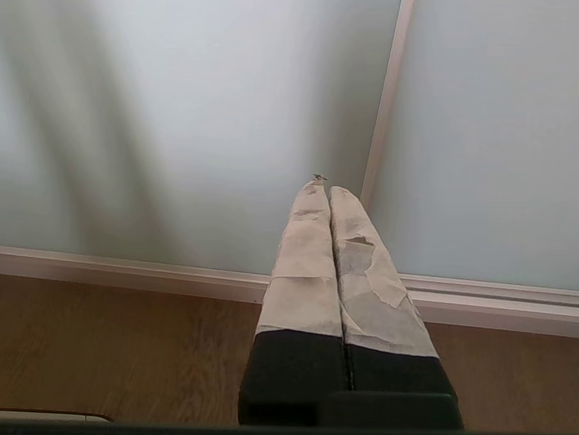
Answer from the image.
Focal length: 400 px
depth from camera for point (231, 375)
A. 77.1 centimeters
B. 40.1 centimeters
A
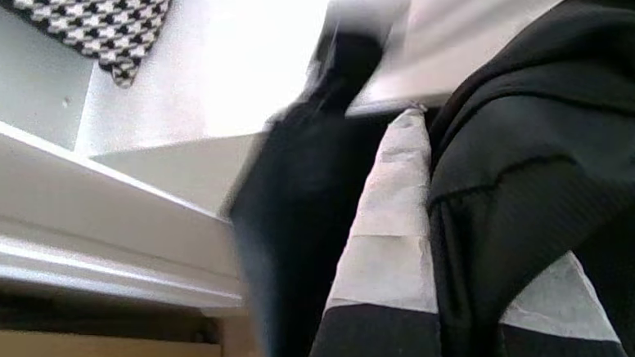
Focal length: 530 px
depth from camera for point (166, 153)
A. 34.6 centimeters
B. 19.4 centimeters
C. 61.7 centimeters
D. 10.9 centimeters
C
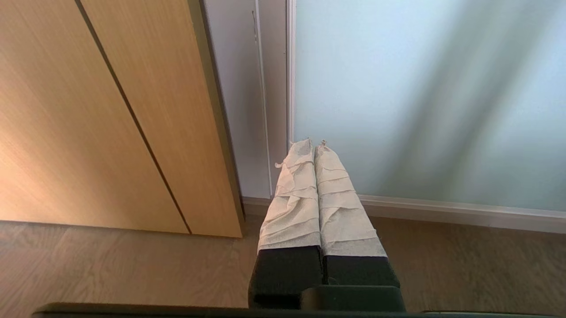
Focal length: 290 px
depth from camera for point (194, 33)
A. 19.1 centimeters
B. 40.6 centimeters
B
